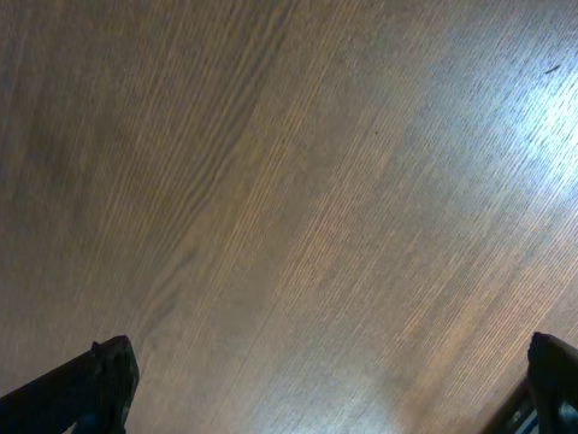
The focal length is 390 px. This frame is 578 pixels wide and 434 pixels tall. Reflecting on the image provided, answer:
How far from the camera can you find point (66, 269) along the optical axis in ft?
1.043

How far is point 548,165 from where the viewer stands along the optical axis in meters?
0.269

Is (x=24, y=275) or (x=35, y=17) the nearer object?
(x=35, y=17)

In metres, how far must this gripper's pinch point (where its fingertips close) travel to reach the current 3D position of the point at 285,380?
0.275

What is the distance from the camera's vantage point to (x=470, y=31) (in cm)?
24.2

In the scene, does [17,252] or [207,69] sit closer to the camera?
[207,69]

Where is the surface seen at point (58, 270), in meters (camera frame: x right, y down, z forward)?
(-0.178, 0.042, 0.319)

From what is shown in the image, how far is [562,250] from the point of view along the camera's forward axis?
291 millimetres

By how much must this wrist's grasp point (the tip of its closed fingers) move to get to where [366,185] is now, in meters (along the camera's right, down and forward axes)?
(0.049, -0.058, 0.187)

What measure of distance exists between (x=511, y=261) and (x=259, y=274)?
201 millimetres

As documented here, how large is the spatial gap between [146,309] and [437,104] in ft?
0.897

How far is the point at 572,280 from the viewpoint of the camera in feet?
0.985

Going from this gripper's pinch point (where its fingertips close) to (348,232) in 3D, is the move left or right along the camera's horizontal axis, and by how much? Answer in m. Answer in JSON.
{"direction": "right", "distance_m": 0.038}

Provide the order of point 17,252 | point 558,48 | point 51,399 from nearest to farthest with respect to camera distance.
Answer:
point 51,399
point 558,48
point 17,252

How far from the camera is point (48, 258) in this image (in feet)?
1.036

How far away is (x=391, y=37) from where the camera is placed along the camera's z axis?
0.809 ft

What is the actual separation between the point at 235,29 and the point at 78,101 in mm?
117

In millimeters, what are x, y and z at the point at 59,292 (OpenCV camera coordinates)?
(-181, 60, 326)

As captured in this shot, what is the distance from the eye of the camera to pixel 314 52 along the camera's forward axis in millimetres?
253

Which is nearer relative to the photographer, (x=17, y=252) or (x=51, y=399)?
(x=51, y=399)

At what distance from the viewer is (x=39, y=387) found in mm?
73

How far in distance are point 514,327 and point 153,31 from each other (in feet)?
1.168

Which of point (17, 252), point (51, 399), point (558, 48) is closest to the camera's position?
point (51, 399)

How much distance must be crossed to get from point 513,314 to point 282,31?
0.285 meters

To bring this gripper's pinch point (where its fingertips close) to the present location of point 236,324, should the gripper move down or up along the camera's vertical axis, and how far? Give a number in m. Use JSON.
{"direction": "down", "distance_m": 0.055}

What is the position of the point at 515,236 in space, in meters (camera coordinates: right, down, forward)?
(0.177, 0.016, 0.290)

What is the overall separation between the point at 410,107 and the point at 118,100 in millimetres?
197
